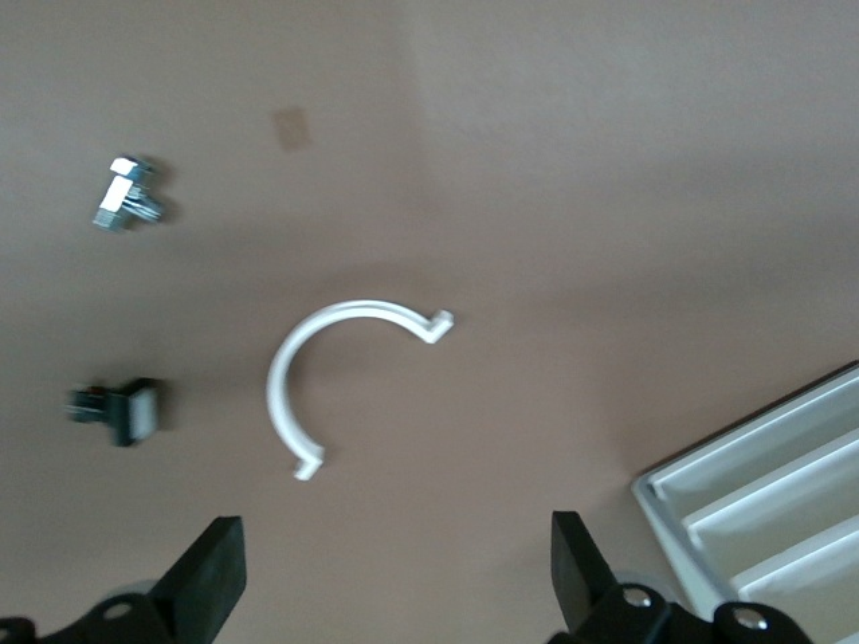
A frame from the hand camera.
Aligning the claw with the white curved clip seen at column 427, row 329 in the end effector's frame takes 5 millimeters right and 36 millimeters up.
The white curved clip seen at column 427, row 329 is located 285 millimeters from the end effector's fingertips.
